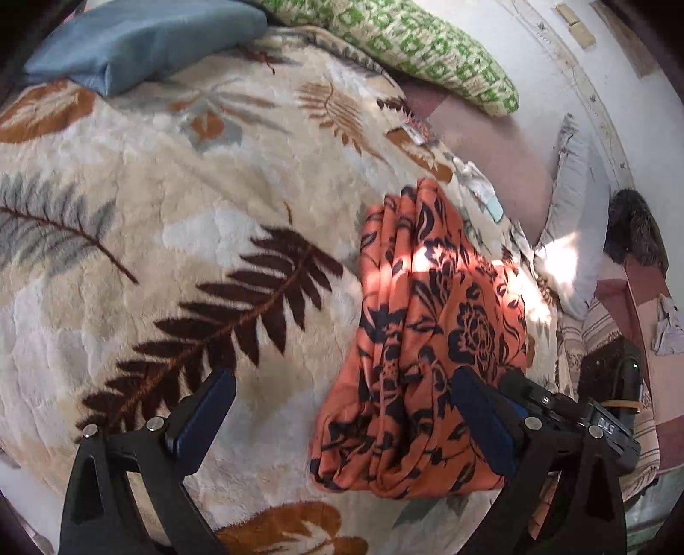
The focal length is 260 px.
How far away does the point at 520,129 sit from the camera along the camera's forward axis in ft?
1.600

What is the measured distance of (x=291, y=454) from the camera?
0.125 meters

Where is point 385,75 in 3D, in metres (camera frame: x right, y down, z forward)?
(0.086, -0.426, 0.374)

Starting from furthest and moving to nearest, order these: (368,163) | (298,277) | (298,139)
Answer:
(368,163)
(298,139)
(298,277)

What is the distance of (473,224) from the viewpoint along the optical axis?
41.6 centimetres

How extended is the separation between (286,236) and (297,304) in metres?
0.046

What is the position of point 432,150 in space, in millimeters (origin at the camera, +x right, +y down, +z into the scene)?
(181, -284, 439)

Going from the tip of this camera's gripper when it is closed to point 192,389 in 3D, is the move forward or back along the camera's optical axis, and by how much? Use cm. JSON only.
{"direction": "back", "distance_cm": 2.3}

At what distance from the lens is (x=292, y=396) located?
13.9cm

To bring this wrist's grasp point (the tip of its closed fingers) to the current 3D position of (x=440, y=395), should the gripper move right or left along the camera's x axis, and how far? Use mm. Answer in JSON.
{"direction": "right", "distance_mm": 55}

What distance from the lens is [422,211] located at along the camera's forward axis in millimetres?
190

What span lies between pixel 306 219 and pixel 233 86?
186mm

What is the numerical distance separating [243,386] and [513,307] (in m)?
0.309

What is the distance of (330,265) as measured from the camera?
0.592 ft

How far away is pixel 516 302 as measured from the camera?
0.936 ft

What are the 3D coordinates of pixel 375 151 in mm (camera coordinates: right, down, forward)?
(45, -184, 300)

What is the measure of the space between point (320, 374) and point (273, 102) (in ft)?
0.895

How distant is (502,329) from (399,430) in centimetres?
19.6

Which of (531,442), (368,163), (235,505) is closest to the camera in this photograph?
(531,442)

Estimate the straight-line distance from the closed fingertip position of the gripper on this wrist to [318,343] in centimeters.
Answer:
3.3

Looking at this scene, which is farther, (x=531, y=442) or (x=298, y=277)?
(x=298, y=277)

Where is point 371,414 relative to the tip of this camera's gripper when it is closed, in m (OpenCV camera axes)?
(0.018, 0.035, 0.009)

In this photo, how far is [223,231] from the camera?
143 millimetres

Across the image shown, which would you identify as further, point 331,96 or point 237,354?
point 331,96

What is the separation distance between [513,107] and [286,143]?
511 mm

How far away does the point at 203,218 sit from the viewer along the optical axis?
13.7 cm

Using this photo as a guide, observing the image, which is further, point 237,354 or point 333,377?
point 333,377
